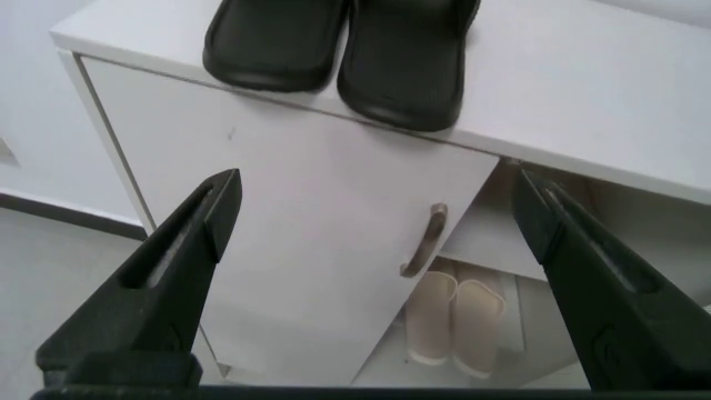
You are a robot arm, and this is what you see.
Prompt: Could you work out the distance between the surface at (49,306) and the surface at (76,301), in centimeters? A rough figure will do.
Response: about 6 cm

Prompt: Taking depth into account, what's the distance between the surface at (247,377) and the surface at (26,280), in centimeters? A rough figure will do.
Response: about 57 cm

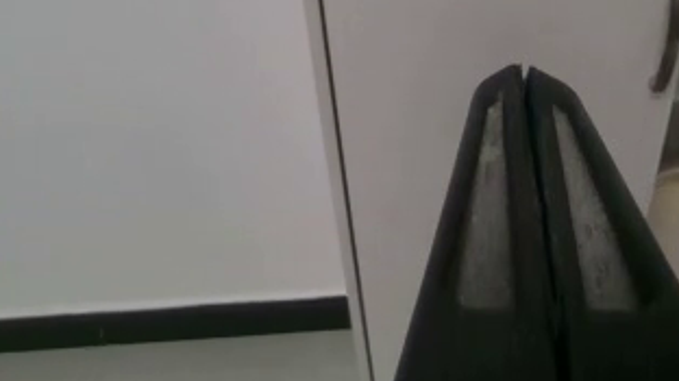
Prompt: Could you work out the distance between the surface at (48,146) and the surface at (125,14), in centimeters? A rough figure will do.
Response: about 20 cm

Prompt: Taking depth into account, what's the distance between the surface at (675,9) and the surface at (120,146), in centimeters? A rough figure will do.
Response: about 64 cm

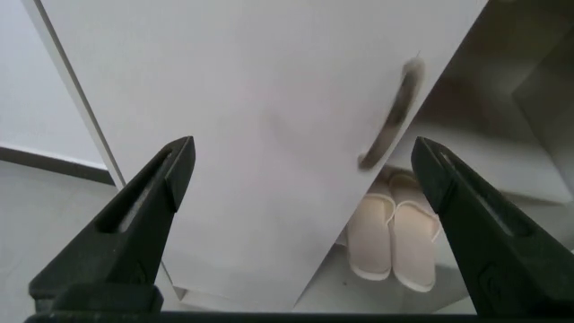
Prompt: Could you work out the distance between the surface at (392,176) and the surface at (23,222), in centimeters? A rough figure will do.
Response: about 95 cm

